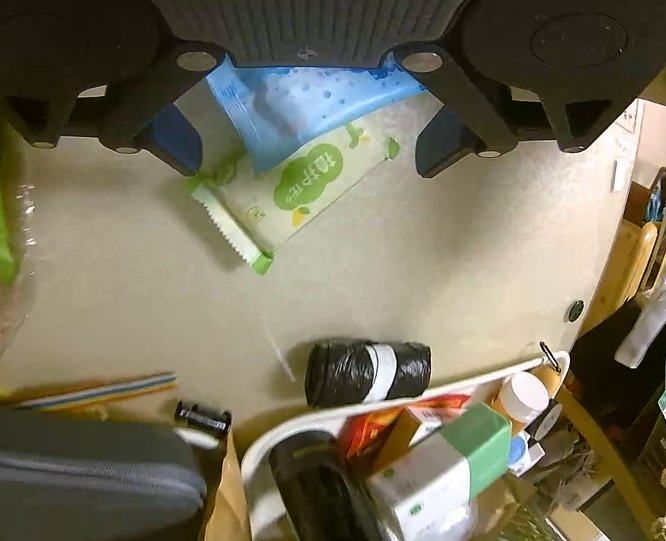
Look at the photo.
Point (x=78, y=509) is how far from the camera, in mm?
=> Approx. 153 mm.
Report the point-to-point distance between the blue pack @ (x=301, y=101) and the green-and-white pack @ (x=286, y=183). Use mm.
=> Approx. 44 mm.
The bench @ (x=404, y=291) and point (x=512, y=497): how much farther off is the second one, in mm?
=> Approx. 84 mm.
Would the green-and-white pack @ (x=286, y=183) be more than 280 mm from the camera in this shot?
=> No.
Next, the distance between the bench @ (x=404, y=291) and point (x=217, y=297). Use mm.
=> Approx. 137 mm.
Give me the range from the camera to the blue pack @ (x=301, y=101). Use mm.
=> Approx. 161 mm.
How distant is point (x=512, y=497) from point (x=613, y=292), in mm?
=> Approx. 423 mm.
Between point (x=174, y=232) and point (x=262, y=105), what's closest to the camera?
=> Point (x=262, y=105).
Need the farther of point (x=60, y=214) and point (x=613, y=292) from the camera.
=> Point (x=613, y=292).
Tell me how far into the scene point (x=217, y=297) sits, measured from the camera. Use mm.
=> Approx. 226 mm.
